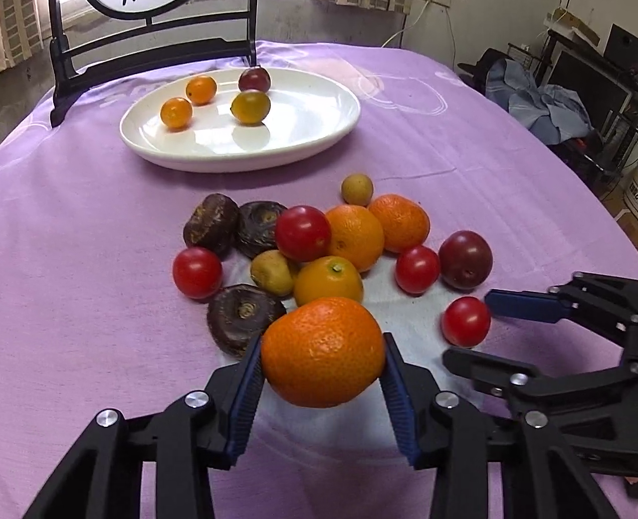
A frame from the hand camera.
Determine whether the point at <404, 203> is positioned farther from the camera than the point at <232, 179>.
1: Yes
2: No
2: No
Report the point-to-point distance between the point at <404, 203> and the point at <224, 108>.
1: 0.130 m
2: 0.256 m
2: 0.256 m
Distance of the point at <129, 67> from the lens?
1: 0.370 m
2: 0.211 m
1: 0.370 m
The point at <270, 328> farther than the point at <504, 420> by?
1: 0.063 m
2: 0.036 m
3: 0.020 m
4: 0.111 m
2: 0.036 m
